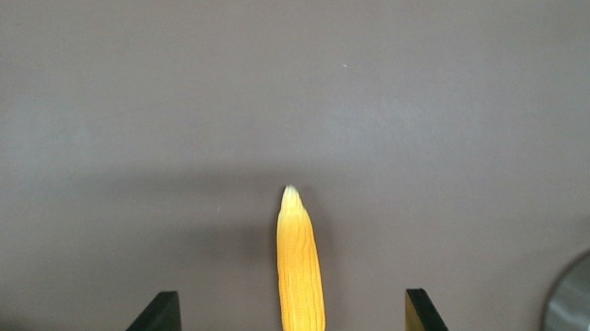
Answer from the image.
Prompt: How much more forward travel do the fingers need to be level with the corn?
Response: 25.6 centimeters or so.

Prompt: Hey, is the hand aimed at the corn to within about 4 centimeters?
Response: nope

